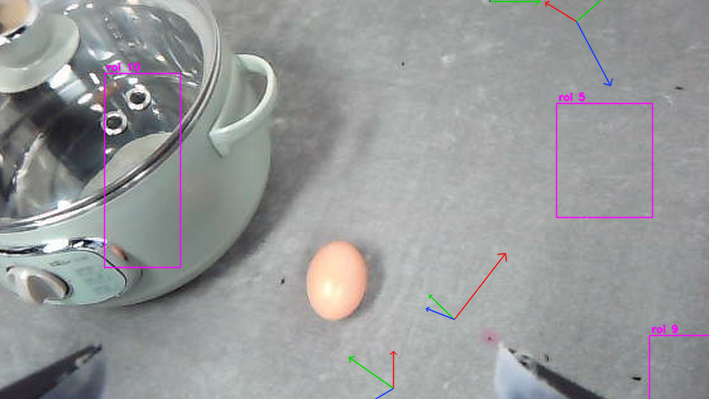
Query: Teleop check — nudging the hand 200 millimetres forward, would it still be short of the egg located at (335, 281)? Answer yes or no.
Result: yes
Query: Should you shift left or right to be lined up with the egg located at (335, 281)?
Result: right
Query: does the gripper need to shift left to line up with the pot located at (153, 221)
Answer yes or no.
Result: yes
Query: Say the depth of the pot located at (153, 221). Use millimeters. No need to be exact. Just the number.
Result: 369
